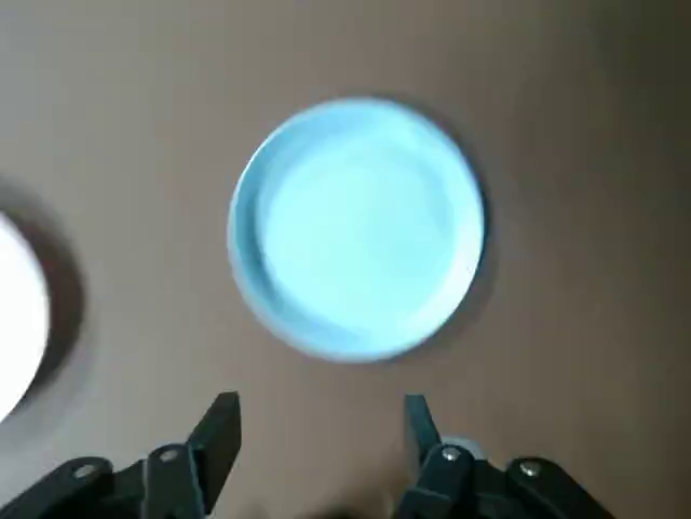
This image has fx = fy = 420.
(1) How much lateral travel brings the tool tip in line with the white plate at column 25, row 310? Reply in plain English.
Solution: I need to move sideways to line up with the white plate at column 25, row 310, and the move is 8.5 in to the left.
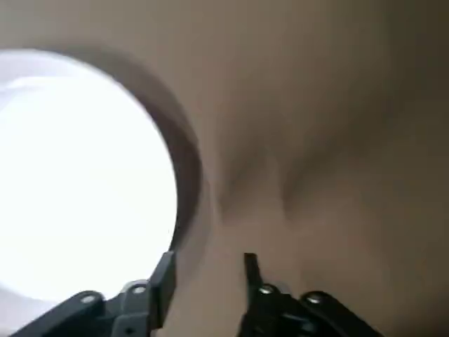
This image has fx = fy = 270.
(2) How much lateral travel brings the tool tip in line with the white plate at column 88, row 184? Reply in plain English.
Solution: I need to move sideways to line up with the white plate at column 88, row 184, and the move is 3.5 in to the left.
